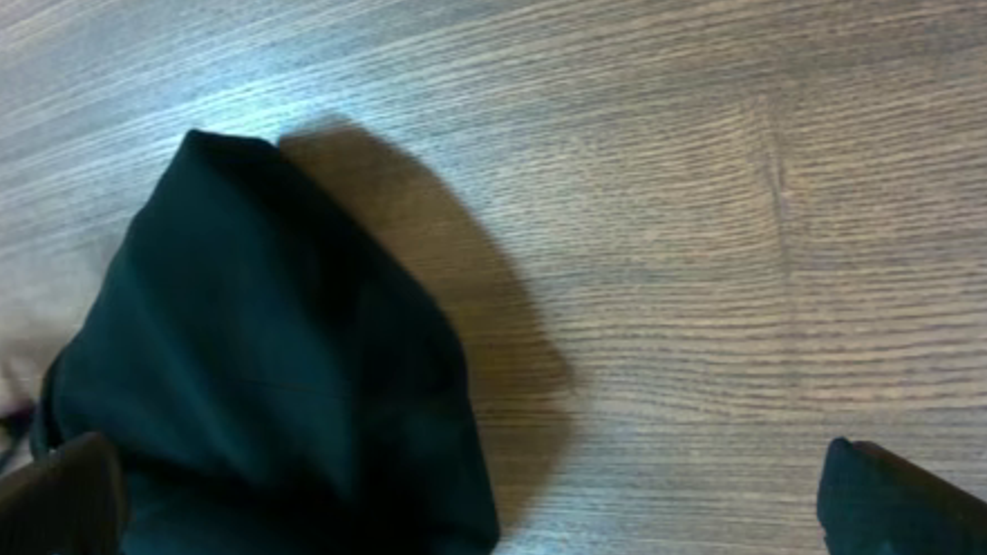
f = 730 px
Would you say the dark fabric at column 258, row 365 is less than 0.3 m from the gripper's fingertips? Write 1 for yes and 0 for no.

1

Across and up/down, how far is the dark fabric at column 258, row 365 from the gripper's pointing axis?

0.080 m left and 0.083 m down

